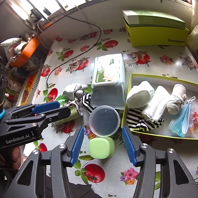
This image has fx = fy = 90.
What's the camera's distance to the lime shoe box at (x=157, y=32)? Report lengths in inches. ~9.2 in
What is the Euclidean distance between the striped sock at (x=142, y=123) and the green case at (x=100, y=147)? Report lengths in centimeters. ~10.6 cm
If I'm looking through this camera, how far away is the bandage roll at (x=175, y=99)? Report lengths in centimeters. ~16.3 cm
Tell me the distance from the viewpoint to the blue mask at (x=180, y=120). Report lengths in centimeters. ~15.6 cm
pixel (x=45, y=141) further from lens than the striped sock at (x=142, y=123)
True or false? true
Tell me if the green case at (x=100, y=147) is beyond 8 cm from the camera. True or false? true
